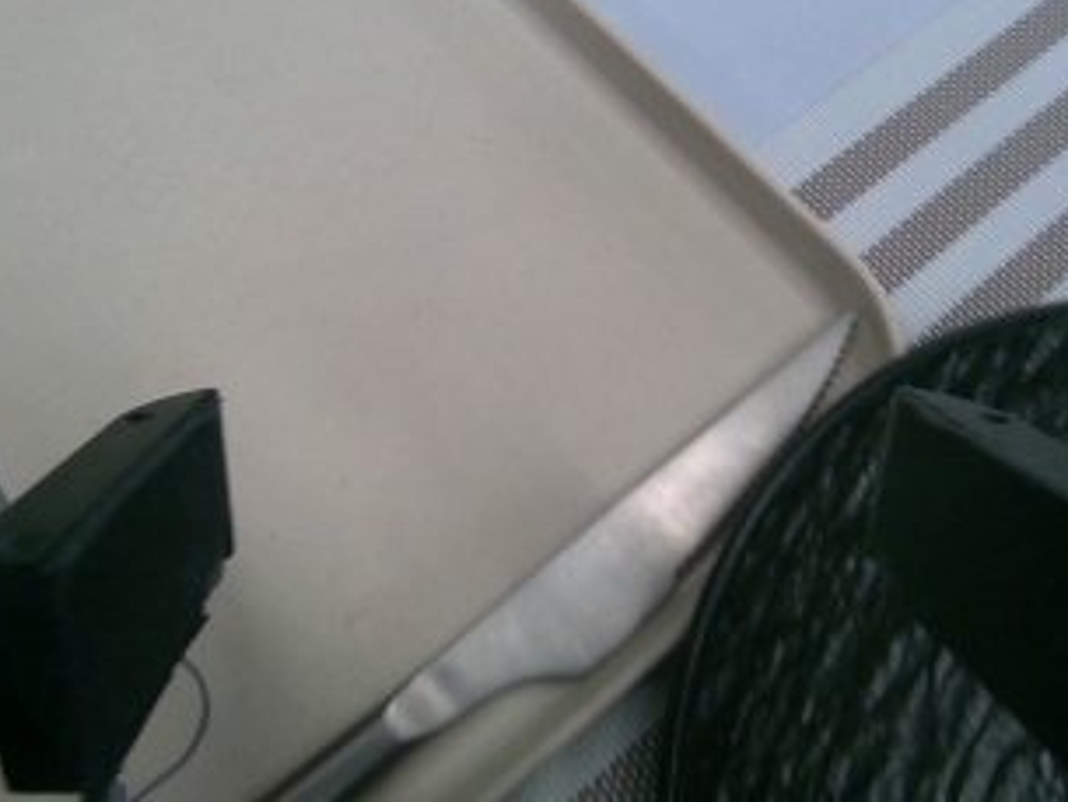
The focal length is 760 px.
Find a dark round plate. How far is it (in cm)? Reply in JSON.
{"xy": [828, 709], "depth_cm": 13.4}
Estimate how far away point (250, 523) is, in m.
0.162
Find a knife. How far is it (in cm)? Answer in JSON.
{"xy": [597, 590], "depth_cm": 15.1}
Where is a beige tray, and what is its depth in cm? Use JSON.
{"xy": [316, 187], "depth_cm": 18.6}
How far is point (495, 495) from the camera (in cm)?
16.3
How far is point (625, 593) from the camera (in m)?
0.149
